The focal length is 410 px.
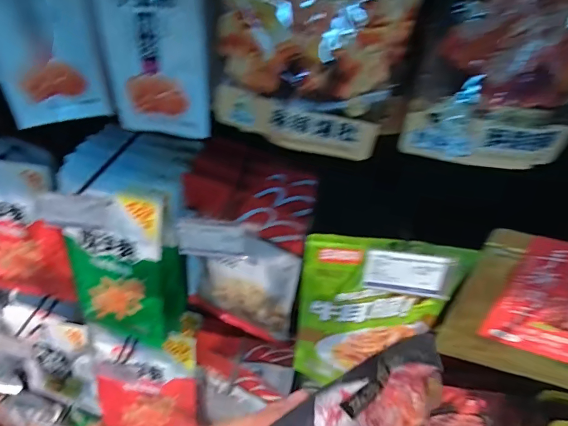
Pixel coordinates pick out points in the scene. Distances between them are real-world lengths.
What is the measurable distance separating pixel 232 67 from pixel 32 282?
0.506m

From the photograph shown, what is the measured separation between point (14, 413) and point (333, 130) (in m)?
1.061

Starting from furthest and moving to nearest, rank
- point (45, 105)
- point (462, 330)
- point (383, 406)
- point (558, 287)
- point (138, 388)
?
point (138, 388), point (462, 330), point (558, 287), point (45, 105), point (383, 406)

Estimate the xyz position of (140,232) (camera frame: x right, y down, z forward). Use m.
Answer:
(-0.182, 0.025, 0.497)

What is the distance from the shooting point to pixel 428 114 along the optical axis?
36.5cm

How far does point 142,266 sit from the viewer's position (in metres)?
0.519

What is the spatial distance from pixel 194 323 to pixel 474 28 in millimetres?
623

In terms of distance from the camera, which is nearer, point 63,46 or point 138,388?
point 63,46

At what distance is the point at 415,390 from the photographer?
0.853 ft

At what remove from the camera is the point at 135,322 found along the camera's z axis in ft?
1.874

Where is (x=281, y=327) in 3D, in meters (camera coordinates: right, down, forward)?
(-0.008, 0.168, 0.600)

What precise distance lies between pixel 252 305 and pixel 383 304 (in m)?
0.178

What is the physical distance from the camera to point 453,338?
1.853ft

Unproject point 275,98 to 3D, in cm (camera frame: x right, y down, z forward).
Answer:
(-1.1, -10.0, 37.8)

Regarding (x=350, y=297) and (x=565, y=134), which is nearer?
(x=565, y=134)

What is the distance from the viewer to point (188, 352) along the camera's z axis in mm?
680

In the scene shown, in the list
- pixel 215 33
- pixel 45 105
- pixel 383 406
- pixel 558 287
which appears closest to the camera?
pixel 383 406

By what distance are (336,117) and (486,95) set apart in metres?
0.113

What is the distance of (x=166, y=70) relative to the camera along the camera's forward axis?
388 mm

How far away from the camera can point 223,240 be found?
41.0 centimetres

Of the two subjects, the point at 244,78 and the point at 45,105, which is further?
the point at 45,105

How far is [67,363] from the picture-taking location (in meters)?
0.708

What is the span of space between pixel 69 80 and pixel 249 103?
0.196m
